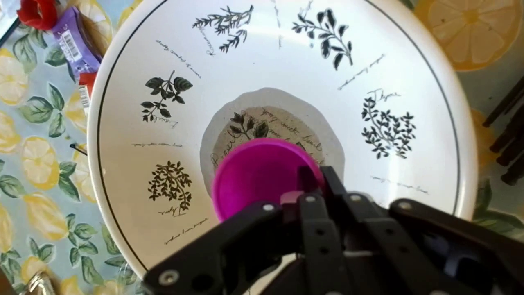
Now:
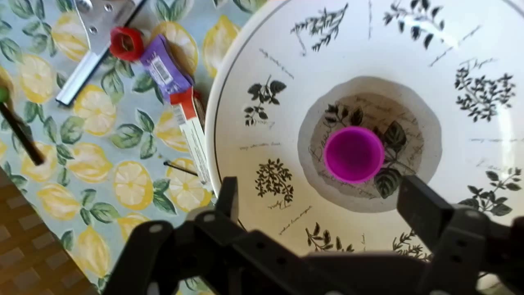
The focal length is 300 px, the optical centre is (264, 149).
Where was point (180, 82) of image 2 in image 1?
[90, 61]
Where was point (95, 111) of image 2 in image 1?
[7, 77]
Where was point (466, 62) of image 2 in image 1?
[373, 92]
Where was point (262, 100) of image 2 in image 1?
[164, 97]
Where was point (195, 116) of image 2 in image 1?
hidden
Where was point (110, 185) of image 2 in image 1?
[18, 159]
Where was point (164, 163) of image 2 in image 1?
[71, 145]
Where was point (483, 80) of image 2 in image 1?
[388, 115]
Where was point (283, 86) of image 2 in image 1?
[189, 84]
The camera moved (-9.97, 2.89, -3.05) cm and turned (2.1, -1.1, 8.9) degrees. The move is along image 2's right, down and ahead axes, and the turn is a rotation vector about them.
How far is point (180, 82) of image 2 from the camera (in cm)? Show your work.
Same point in image 1: (90, 61)
Lens distortion: small
Corrected for the turn = (90, 61) rotated by (-2.1, 1.1, -8.9) degrees = (89, 101)
Shift in x = 89 - 180 = -91 px
Pixels from centre = 89 - 264 = -175 px
Depth = (focal length * move right - pixels from centre * move ahead) / shift = (300 * (-9.97) - (-175) * (-3.05)) / (-91) = (-2991 - 533.75) / (-91) = -3524.75 / (-91) = 38.7 cm
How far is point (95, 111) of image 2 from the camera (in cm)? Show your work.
Same point in image 1: (7, 77)
Lens distortion: small
Corrected for the turn = (7, 77) rotated by (-2.1, 1.1, -8.9) degrees = (11, 129)
Shift in x = 11 - 95 = -84 px
Pixels from centre = 11 - 264 = -253 px
Depth = (focal length * move right - pixels from centre * move ahead) / shift = (300 * (-9.97) - (-253) * (-3.05)) / (-84) = (-2991 - 771.65) / (-84) = -3762.65 / (-84) = 44.8 cm
